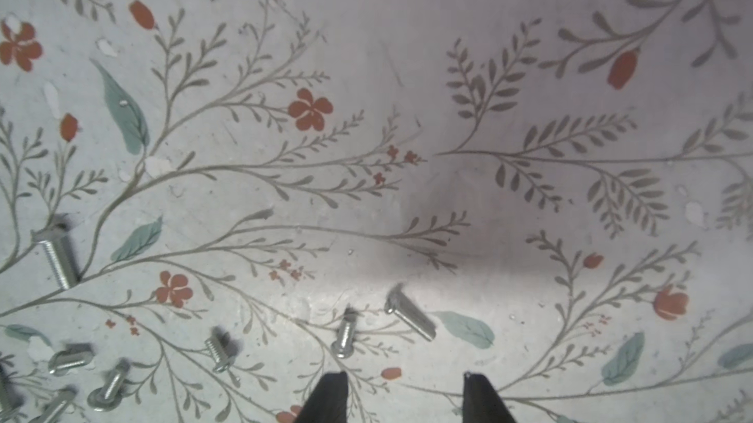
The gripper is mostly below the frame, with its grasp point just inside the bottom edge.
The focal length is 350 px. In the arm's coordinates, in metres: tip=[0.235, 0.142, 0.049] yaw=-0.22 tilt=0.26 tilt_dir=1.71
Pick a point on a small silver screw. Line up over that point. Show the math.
Small silver screw: at (50, 237)
Going straight down, the gripper lands at: (414, 319)
Offset right in the picture ≈ -0.136 m
Offset up in the picture ≈ 0.027 m
Picture right, in the arm's axes = (cos(yaw), sin(yaw)) = (cos(-0.22), sin(-0.22)) = (0.976, -0.218)
Picture up, in the arm's axes = (-sin(yaw), cos(yaw)) = (0.218, 0.976)
Move = offset right × picture right + offset up × picture up = -0.136 × (0.976, -0.218) + 0.027 × (0.218, 0.976) = (-0.127, 0.056) m
New position = tip + move = (0.235, 0.142) + (-0.127, 0.056) = (0.108, 0.198) m
Distance to move = √((-0.127)² + 0.056²) = 0.139 m
Already lined up (within 0.02 m)? 0.139 ≥ 0.02, so no
